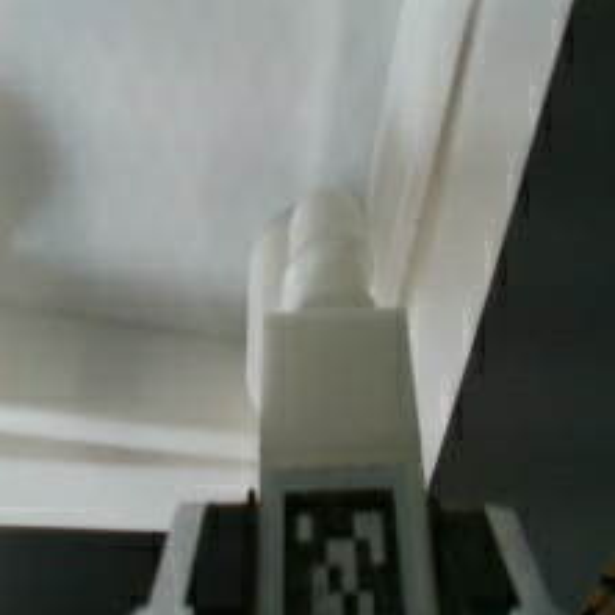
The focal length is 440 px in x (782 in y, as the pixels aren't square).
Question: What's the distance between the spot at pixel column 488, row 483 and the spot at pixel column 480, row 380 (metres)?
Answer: 0.046 metres.

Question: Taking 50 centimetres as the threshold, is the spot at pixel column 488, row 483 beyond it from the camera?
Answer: Nope.

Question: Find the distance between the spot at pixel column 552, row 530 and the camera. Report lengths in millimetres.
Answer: 244 millimetres.

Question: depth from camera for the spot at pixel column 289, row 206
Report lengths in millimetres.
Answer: 149 millimetres.

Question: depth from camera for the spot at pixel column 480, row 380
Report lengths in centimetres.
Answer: 19.4 centimetres.

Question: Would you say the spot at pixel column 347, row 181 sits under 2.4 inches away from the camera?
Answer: Nope.

